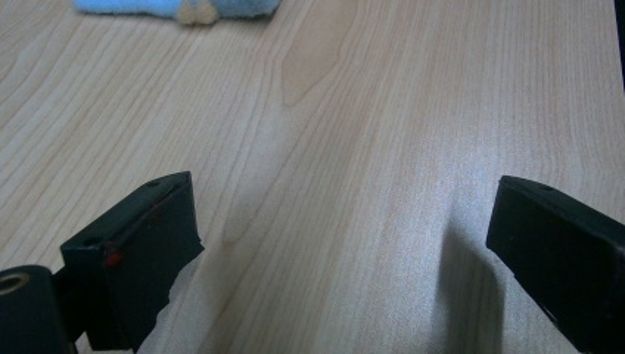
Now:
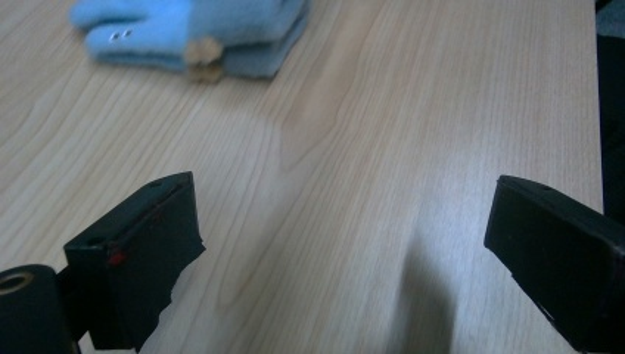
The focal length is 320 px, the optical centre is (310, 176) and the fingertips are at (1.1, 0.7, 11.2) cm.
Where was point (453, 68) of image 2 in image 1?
[459, 1]
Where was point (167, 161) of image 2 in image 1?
[162, 103]
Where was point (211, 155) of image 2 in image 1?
[209, 95]
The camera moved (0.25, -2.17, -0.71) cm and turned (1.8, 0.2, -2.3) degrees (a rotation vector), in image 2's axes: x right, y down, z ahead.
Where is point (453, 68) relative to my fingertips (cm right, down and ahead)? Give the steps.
Match in image 1: (459, 1)
Lens distortion: small
Corrected for the turn = (459, 1) rotated by (-1.8, -0.2, 2.3) degrees = (462, 20)
Disparity in y = 20 - 68 = -48 px
Pixels from centre = 20 - 176 = -156 px
Depth = (focal length * move down - pixels from centre * move ahead) / disparity = (320 * (-2.17) - (-156) * (-0.71)) / (-48) = (-694.4 - 110.76) / (-48) = -805.16 / (-48) = 16.8 cm
Right of the camera = (x - centre x) * depth / focal length = (453 - 310) * 16.8 / 320 = 7.5 cm
Down from the camera = (y - centre y) * depth / focal length = (68 - 176) * 16.8 / 320 = -5.7 cm
Offset = (right, down, depth) - fingertips = (7.5, -5.7, 16.8) - (1.1, 0.7, 11.2) = (6.4, -6.4, 5.6) cm
If I closed now, would that point be between the fingertips? no
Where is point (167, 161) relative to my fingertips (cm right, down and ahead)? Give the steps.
Match in image 1: (162, 103)
Lens distortion: small
Corrected for the turn = (162, 103) rotated by (-1.8, -0.2, 2.3) degrees = (165, 108)
Disparity in y = 108 - 161 = -53 px
Pixels from centre = 108 - 176 = -68 px
Depth = (focal length * move down - pixels from centre * move ahead) / disparity = (320 * (-2.17) - (-68) * (-0.71)) / (-53) = (-694.4 - 48.28) / (-53) = -742.68 / (-53) = 14.0 cm
Right of the camera = (x - centre x) * depth / focal length = (167 - 310) * 14.0 / 320 = -6.3 cm
Down from the camera = (y - centre y) * depth / focal length = (161 - 176) * 14.0 / 320 = -0.7 cm
Offset = (right, down, depth) - fingertips = (-6.3, -0.7, 14.0) - (1.1, 0.7, 11.2) = (-7.4, -1.4, 2.8) cm
If I closed now, would that point be between the fingertips? no
